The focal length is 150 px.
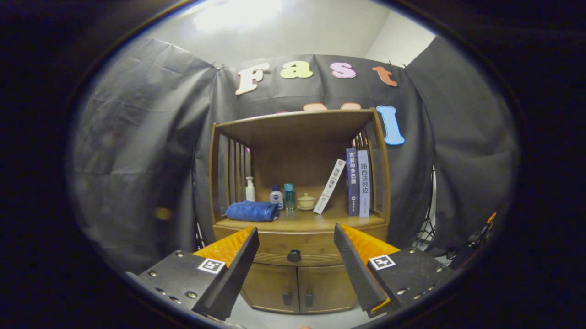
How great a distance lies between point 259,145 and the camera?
0.761m

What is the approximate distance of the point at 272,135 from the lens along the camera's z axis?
0.606 metres

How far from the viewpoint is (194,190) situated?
2.379 ft

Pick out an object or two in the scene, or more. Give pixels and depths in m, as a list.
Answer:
- shut drawer [297, 249]: 0.355 m

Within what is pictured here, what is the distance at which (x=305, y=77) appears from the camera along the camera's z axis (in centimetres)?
88.1

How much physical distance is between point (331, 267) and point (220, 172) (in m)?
0.788

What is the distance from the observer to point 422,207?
73.5 centimetres

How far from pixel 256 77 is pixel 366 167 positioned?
106.8 cm

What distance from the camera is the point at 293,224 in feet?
1.441

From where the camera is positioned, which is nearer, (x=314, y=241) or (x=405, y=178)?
(x=314, y=241)

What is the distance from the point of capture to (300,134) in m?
0.618

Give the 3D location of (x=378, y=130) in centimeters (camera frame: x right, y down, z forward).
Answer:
(25.4, -14.4, 40.3)

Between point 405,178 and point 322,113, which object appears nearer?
point 322,113

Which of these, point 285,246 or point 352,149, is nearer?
point 285,246

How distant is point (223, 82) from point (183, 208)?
111.0 centimetres

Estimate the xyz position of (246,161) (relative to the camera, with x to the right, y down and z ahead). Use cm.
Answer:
(-26.4, -5.5, 76.2)

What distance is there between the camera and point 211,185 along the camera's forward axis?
16.46 inches

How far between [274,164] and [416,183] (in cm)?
90.2
